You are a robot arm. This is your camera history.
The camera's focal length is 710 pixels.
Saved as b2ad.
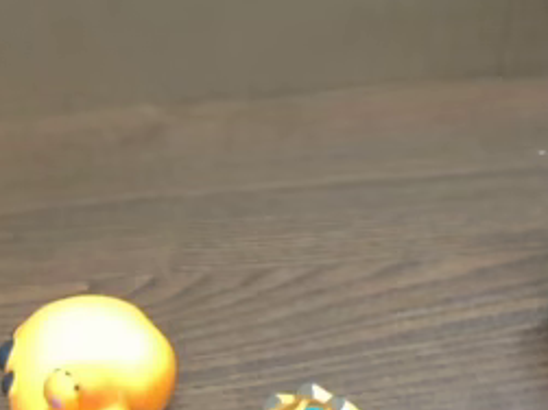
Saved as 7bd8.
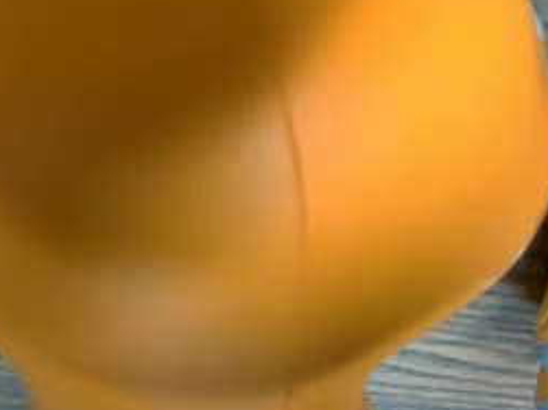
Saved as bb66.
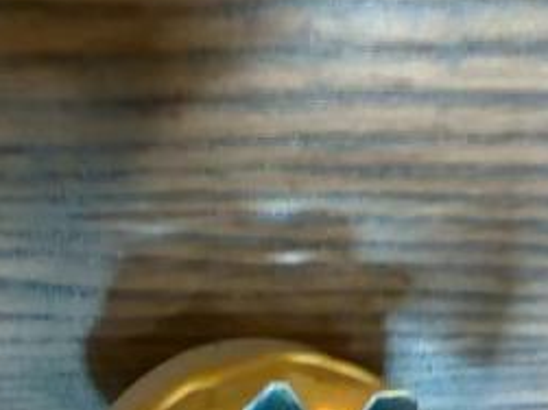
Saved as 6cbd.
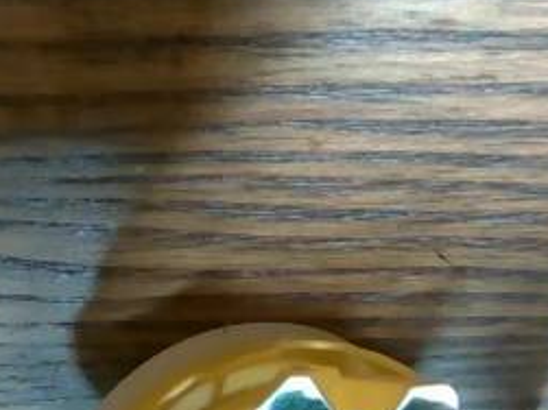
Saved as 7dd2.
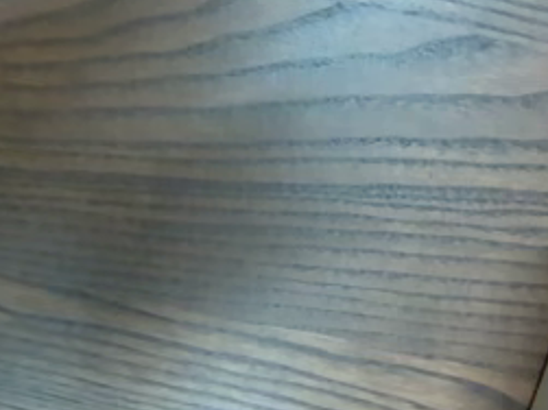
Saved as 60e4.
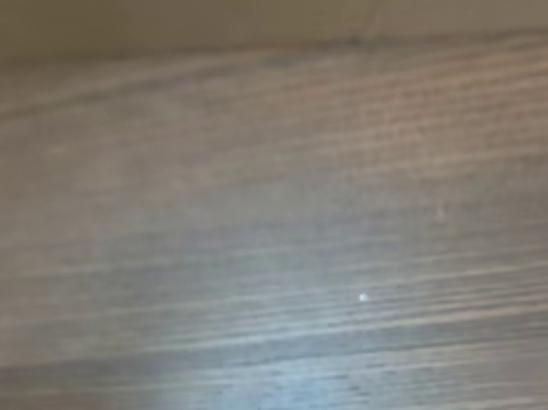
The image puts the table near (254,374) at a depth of 33.8 cm.
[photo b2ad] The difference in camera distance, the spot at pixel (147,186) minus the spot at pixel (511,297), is 11.2 cm.
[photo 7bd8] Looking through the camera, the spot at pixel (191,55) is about 5.8 cm away.
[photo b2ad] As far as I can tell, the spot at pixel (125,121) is 57.6 cm from the camera.
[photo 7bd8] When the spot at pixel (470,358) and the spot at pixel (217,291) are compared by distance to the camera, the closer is the spot at pixel (217,291).
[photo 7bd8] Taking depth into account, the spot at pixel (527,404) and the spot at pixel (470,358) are 2.3 cm apart.
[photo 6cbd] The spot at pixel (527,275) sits 9.1 cm from the camera.
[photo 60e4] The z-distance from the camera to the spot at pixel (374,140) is 39.0 cm.
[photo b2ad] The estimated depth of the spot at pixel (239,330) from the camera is 35.8 cm.
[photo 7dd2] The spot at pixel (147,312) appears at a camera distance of 26.1 cm.
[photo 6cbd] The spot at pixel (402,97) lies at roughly 7.7 cm from the camera.
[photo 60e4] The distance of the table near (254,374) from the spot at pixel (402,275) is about 9.0 cm.
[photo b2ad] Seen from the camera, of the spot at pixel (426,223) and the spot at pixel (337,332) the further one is the spot at pixel (426,223).
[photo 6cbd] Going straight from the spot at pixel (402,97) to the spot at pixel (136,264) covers 3.6 cm.
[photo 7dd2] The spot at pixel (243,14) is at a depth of 24.0 cm.
